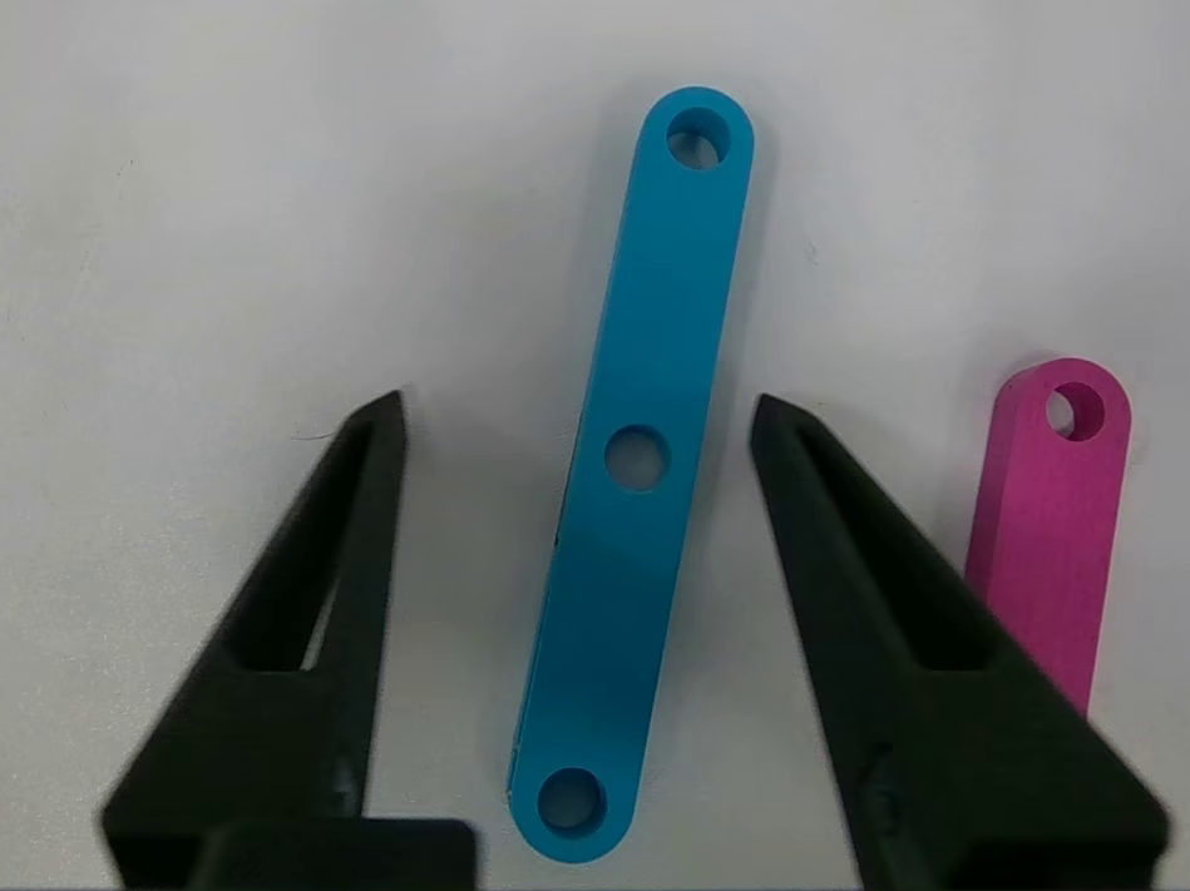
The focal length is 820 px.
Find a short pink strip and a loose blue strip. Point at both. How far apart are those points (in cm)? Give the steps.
Short pink strip: pixel (1045, 526), depth ~ 11.5 cm
Loose blue strip: pixel (637, 476), depth ~ 12.0 cm
Difference across the image ~ 5.8 cm
Depth difference = 12.0 - 11.5 = 0.5 cm
Straight-line distance = sqrt(difference across the image**2 + depth difference**2) = sqrt(5.8**2 + 0.5**2) = 5.8 cm
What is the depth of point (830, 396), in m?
0.123
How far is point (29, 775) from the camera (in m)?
0.116
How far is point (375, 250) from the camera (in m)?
0.123
